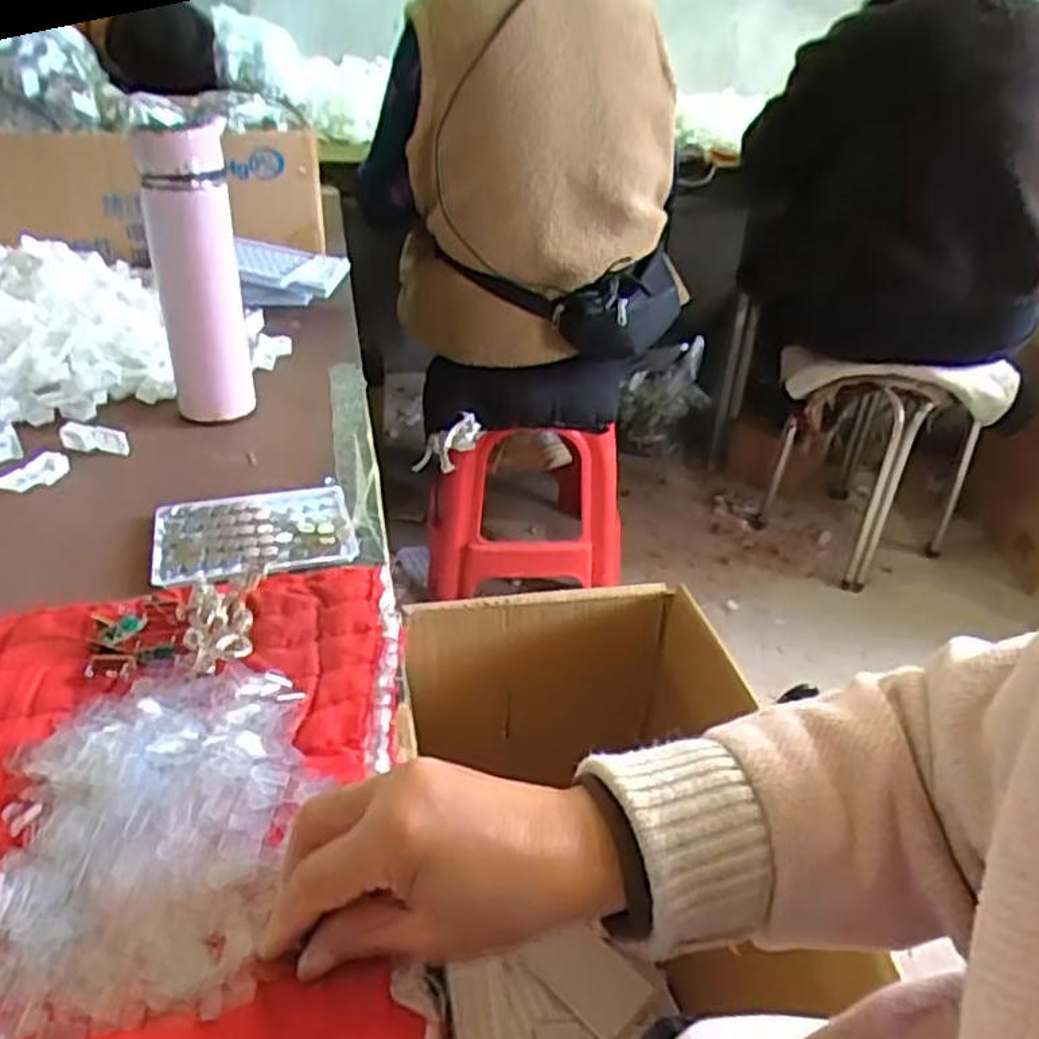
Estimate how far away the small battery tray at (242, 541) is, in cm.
57.3
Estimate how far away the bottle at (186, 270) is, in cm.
67.5
